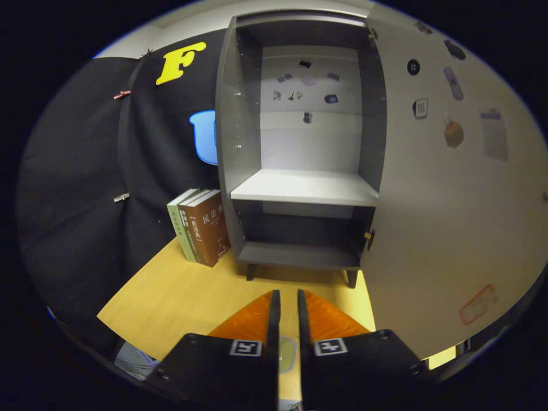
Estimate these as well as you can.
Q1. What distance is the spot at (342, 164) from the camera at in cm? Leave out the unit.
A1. 57.0

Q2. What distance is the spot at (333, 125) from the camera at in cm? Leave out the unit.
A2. 52.0

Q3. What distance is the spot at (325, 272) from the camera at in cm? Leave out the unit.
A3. 50.0

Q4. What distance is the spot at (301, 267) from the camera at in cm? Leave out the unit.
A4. 41.0

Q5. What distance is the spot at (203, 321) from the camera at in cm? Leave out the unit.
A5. 34.6

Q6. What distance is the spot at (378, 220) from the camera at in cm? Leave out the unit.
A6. 30.9

